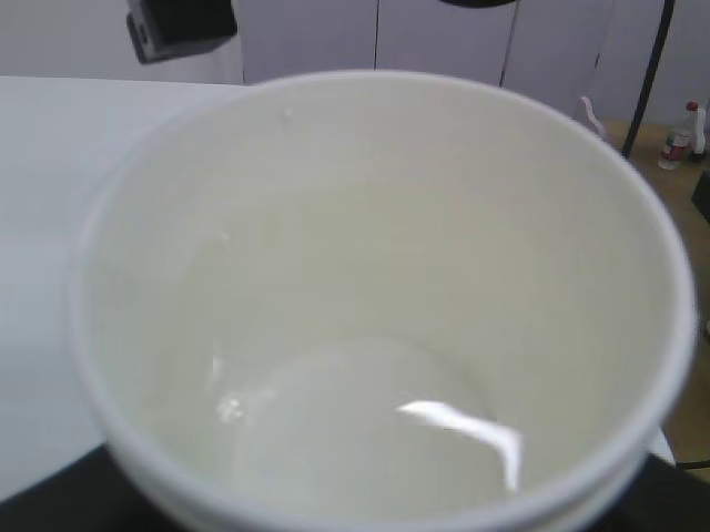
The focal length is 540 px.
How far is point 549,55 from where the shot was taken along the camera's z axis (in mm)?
1340

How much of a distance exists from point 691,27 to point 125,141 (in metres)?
1.416

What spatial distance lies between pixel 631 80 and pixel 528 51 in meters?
0.282

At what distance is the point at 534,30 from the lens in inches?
51.09

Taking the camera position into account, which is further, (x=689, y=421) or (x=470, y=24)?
(x=470, y=24)

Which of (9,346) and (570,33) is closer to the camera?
(9,346)

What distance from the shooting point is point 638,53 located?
1.334m

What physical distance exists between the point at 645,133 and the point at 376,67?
2.683ft

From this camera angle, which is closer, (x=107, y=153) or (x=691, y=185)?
(x=107, y=153)

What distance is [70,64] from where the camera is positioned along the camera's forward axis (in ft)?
2.200

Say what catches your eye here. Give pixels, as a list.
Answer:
- black box (179, 27)

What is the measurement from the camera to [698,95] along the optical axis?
1456 mm

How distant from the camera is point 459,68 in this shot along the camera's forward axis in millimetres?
1354

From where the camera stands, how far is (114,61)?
0.674 m

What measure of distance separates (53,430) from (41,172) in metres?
0.231

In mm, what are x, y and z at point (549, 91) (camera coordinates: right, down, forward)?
(496, -400, 1402)

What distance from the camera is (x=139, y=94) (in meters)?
0.506

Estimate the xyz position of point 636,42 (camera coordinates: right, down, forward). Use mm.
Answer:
(671, -491, 1315)
